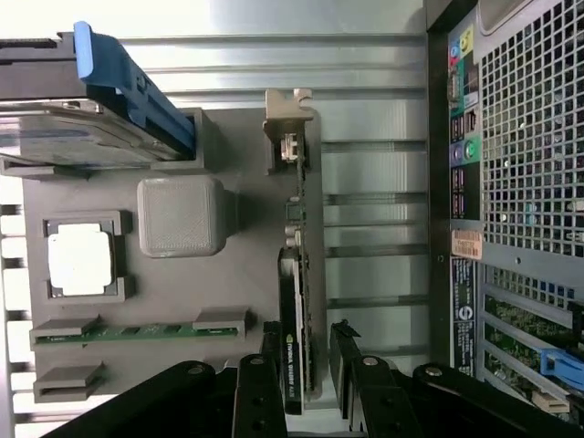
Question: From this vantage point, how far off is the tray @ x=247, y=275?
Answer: Approx. 26.7 centimeters.

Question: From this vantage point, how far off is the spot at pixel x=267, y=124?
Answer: Approx. 15.2 centimeters.

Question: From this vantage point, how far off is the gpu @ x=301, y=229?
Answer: Approx. 18.7 centimeters.

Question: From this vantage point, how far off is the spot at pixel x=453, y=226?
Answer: Approx. 25.2 centimeters.

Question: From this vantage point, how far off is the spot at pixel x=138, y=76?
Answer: Approx. 13.4 centimeters.

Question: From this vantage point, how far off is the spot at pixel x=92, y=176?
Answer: Approx. 25.5 centimeters.

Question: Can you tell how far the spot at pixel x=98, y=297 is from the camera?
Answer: Approx. 24.7 centimeters.

